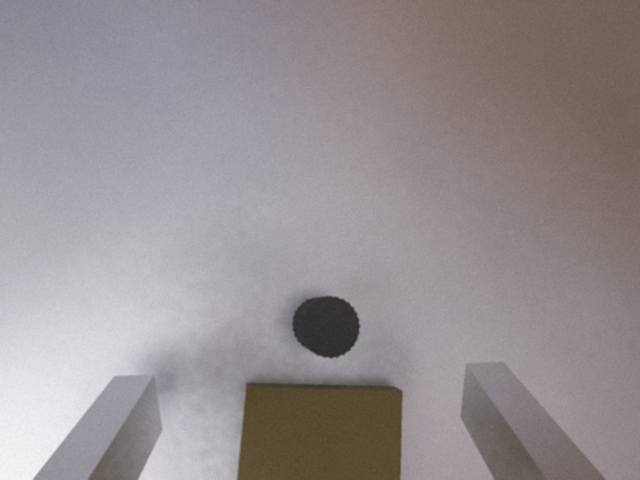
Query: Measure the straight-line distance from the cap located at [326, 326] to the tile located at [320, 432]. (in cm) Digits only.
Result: 4.1
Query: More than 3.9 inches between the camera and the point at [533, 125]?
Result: Yes
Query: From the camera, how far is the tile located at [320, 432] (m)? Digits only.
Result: 0.139
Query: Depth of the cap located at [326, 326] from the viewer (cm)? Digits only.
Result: 13.3
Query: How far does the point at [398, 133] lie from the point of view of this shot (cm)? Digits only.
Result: 17.6
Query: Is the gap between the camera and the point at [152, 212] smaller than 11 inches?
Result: Yes
